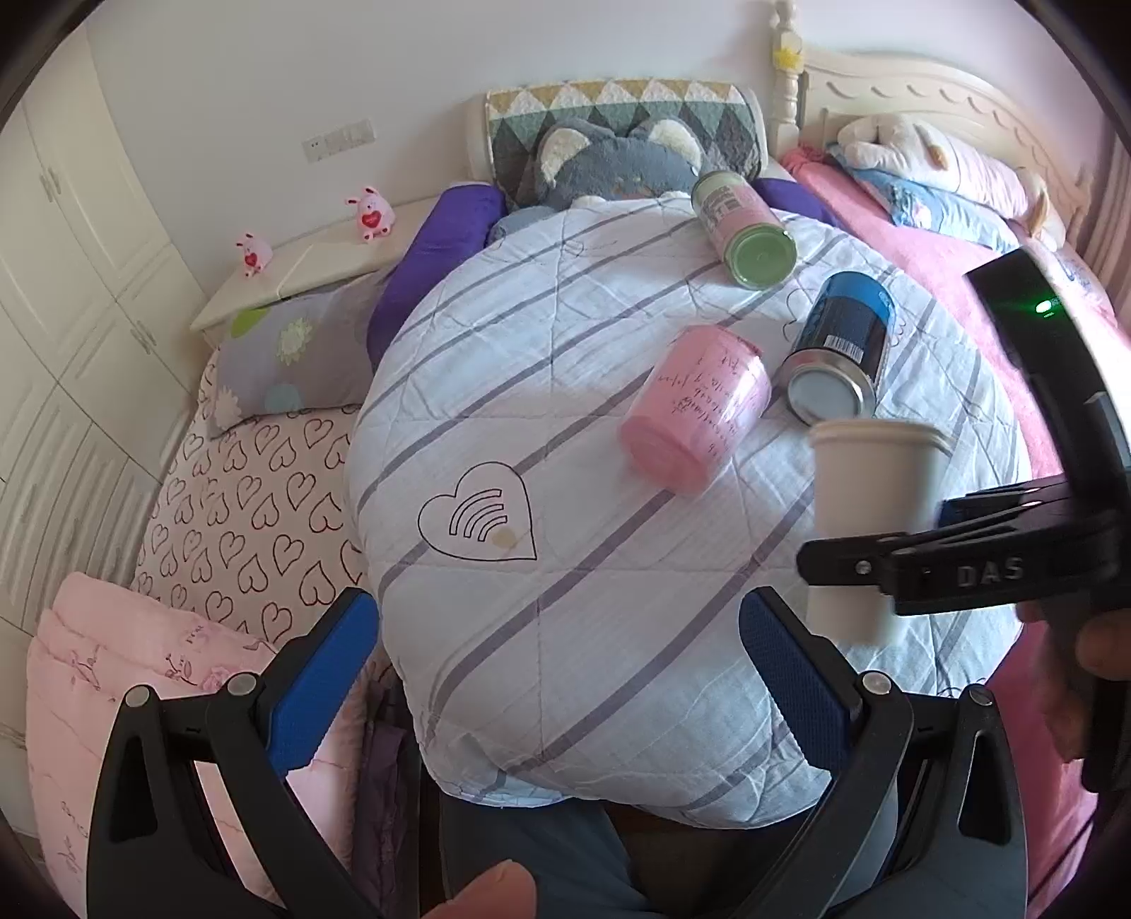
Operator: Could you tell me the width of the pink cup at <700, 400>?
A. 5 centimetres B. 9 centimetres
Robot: A
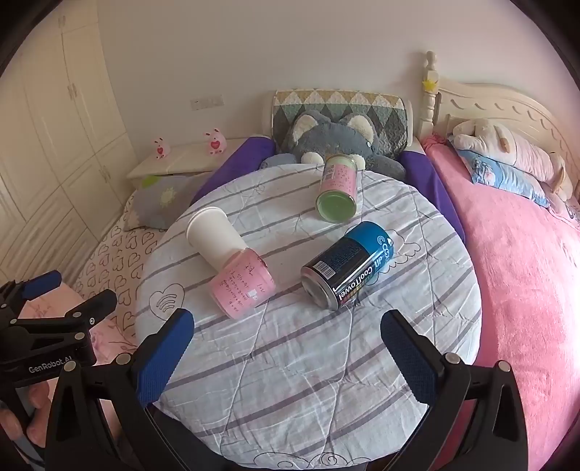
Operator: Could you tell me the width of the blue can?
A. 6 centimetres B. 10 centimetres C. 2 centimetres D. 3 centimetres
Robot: A
